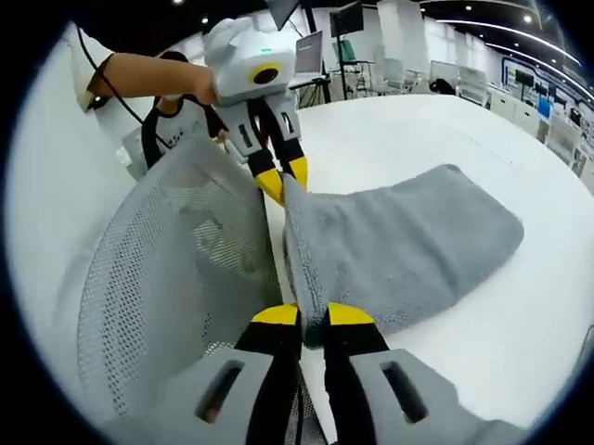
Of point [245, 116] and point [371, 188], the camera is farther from point [371, 188].
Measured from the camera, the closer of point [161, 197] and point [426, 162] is point [161, 197].
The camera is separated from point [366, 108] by 65.2 centimetres.
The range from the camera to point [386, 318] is 15.9 centimetres.
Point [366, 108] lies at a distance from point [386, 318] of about 73.3 centimetres.
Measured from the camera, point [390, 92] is 246.9 centimetres away.
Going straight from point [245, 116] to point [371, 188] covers 22.0 centimetres.
